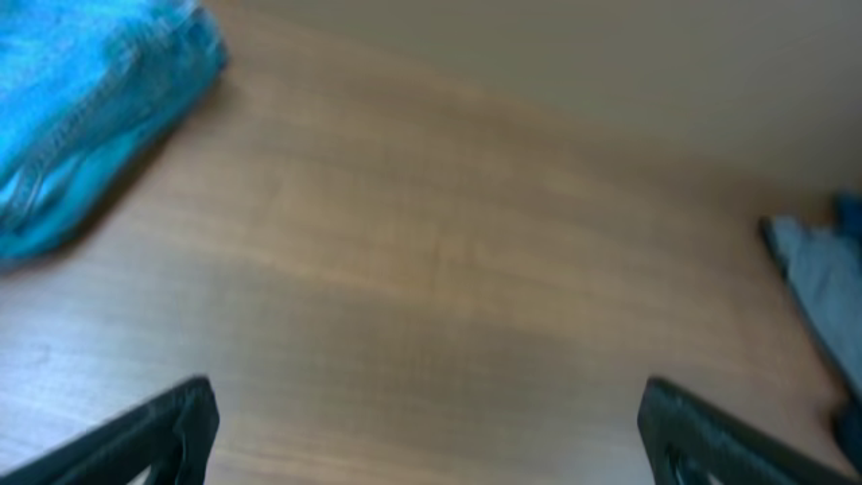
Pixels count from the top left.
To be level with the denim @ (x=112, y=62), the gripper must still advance 30 centimeters.
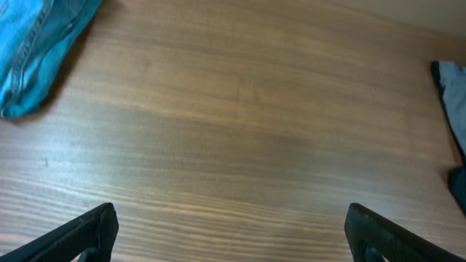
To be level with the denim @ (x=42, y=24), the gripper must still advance 29 centimeters.
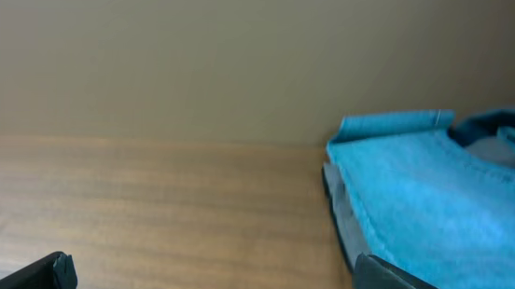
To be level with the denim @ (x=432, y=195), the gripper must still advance 26 centimeters.
